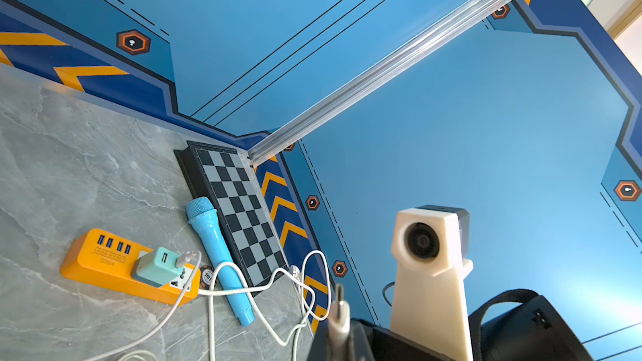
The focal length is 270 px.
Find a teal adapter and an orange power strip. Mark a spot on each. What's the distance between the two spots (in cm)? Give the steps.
Teal adapter: at (154, 270), depth ≈ 33.4 cm
Orange power strip: at (101, 258), depth ≈ 32.0 cm
Difference in the image plane ≈ 5.7 cm
Depth difference = 33.4 - 32.0 = 1.4 cm
Total distance = √(difference in the image plane² + depth difference²) = √(5.7² + 1.4²) = 5.9 cm
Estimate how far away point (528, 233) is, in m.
0.640
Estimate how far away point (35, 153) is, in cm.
33.4
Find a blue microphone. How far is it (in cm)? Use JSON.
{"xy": [200, 211], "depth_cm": 48.5}
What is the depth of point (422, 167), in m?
0.732
